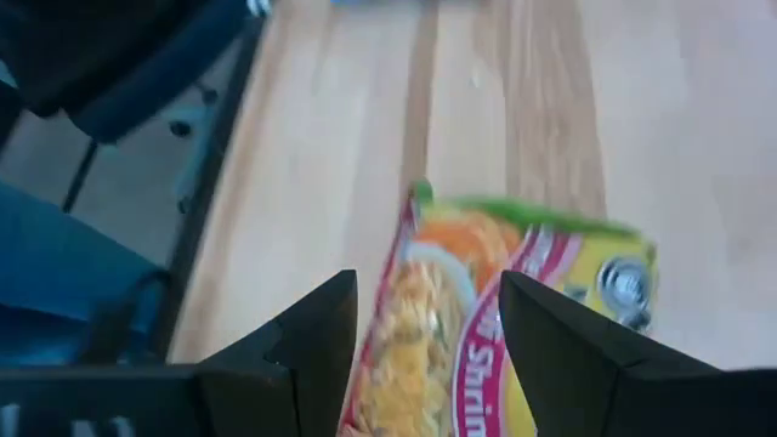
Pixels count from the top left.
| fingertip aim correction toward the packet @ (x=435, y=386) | 0.4 cm right / 5.2 cm down |
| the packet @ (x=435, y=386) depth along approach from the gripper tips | 1.7 cm |
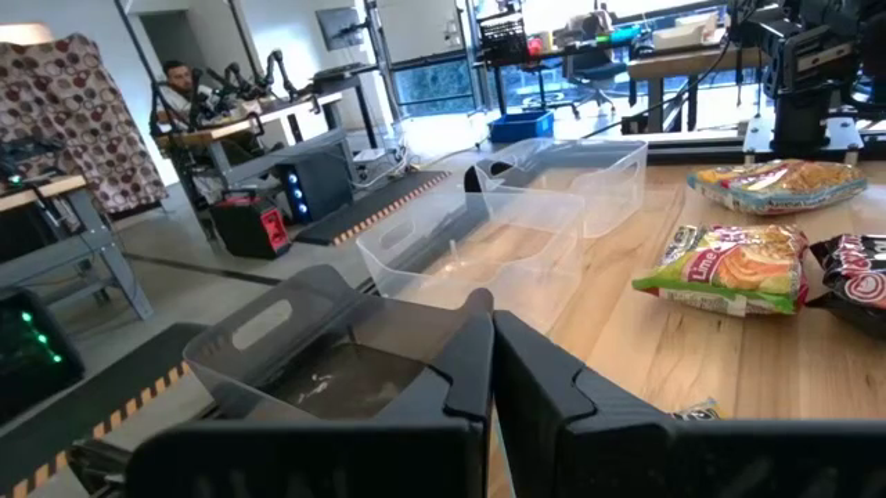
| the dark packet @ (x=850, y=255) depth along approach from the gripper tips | 19.6 cm |
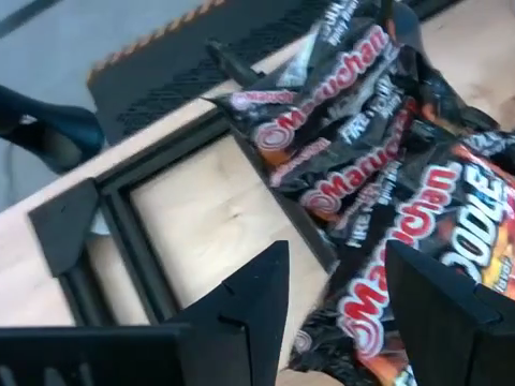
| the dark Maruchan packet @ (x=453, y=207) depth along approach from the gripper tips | 5.8 cm |
